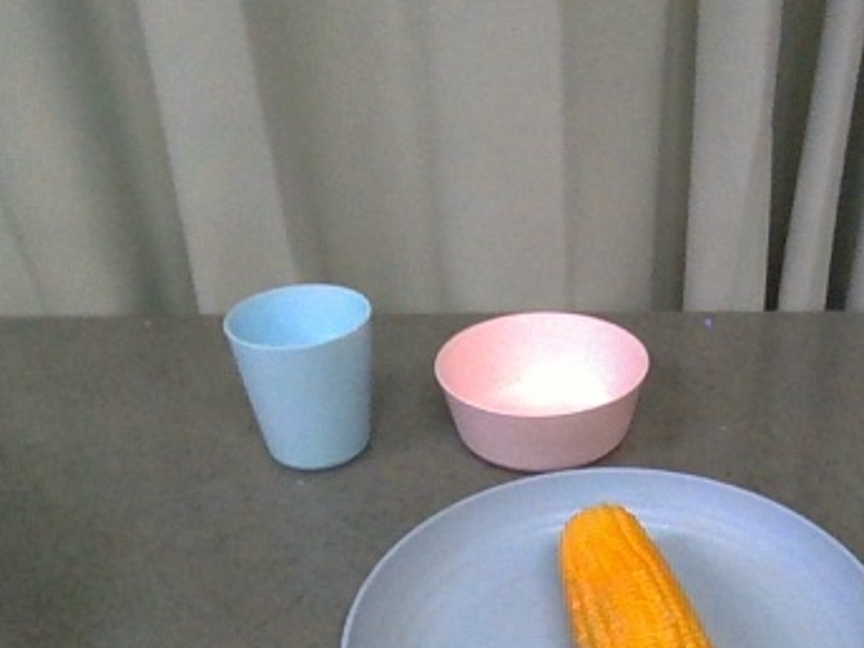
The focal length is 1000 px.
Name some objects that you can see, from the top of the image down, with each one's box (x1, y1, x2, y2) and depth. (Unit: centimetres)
- light blue cup: [224, 284, 372, 470], 49.1 cm
- pink bowl: [435, 311, 651, 472], 59.8 cm

